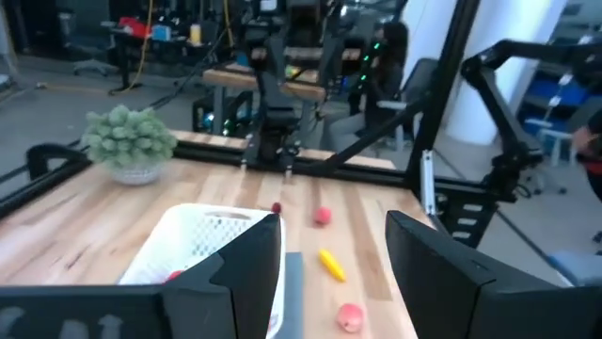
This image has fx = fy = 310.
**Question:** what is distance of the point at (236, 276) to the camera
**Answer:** 6.3 cm

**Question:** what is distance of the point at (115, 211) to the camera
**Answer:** 50.9 cm

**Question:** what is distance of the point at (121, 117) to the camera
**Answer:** 53.9 cm

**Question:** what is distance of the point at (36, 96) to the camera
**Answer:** 370.1 cm

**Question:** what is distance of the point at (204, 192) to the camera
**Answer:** 60.6 cm

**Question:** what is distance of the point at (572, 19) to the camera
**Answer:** 420.4 cm

